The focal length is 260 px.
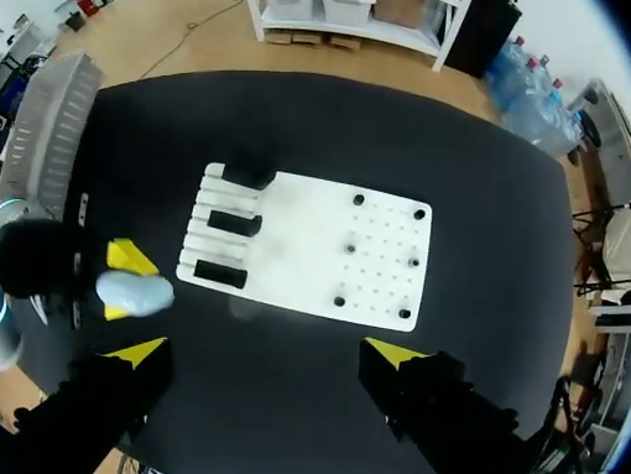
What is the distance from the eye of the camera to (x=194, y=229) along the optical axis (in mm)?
298

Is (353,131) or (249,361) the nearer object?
(249,361)

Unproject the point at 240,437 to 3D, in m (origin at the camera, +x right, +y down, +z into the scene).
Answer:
(-0.087, 0.260, 0.255)

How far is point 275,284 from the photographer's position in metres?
0.290

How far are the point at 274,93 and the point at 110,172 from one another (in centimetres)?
29.0

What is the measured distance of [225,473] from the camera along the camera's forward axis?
239 mm

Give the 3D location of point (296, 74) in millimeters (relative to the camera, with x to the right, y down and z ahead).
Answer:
(-21, -259, 359)

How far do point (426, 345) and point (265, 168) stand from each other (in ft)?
0.938

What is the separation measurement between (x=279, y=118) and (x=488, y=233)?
1.107ft

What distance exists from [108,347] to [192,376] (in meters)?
0.146

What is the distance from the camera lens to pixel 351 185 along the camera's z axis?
1.056 feet

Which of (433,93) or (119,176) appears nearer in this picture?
(119,176)

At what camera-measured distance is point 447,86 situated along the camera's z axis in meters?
1.276

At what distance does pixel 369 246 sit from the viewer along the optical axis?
30.1cm

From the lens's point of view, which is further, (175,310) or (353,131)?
(353,131)

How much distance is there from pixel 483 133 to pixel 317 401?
47.6 centimetres

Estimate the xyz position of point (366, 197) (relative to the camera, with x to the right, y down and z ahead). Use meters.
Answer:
(0.063, -0.048, 0.313)

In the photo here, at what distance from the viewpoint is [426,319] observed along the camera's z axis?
0.959ft

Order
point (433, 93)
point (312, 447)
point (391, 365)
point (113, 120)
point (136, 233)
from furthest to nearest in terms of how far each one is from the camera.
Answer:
point (433, 93)
point (113, 120)
point (136, 233)
point (312, 447)
point (391, 365)

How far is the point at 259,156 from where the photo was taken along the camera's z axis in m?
0.327

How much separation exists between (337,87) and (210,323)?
1.243 feet

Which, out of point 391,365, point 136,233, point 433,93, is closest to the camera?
point 391,365

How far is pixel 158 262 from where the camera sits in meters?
0.295
